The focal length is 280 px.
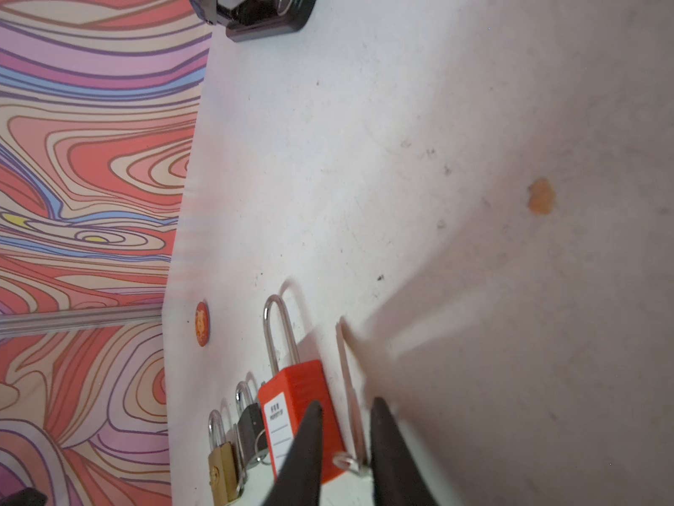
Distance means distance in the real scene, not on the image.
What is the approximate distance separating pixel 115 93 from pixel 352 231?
0.453 m

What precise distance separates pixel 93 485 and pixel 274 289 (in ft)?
2.419

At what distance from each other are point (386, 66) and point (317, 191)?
0.198 feet

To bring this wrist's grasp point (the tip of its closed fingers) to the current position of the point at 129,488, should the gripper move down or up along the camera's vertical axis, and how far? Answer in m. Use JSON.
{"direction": "down", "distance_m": 0.415}

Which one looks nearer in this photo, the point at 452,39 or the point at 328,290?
the point at 452,39

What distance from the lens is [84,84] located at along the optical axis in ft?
1.219

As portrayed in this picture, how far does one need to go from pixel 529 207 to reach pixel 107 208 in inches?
25.72

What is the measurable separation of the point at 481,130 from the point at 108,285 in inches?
33.47

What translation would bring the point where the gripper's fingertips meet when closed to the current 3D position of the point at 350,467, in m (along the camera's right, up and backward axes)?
(0.005, -0.034, -0.024)

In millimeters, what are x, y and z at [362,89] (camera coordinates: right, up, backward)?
(11, 64, -117)

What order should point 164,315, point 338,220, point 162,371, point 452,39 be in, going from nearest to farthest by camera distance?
1. point 452,39
2. point 338,220
3. point 164,315
4. point 162,371

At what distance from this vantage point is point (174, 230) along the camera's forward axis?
613mm

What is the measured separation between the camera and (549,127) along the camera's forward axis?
0.212ft

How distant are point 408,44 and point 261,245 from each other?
0.147 metres

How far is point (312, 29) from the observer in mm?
151

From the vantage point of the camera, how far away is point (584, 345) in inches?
2.33

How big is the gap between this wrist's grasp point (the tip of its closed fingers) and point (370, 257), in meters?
0.053

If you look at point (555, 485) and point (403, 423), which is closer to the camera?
point (555, 485)

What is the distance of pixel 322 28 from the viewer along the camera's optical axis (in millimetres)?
142

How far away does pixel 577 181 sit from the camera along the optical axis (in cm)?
6.0

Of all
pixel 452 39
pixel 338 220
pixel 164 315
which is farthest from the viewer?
pixel 164 315

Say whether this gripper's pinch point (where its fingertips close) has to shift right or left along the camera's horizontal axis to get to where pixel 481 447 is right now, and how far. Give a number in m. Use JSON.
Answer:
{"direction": "right", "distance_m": 0.039}

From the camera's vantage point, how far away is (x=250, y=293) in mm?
222

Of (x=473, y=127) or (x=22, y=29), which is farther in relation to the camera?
(x=22, y=29)

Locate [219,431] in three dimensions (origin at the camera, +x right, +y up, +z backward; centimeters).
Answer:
(-11.5, -16.3, -28.0)

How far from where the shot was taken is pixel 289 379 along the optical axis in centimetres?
12.9

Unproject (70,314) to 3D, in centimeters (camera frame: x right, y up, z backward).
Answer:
(-65.0, -14.0, -70.2)
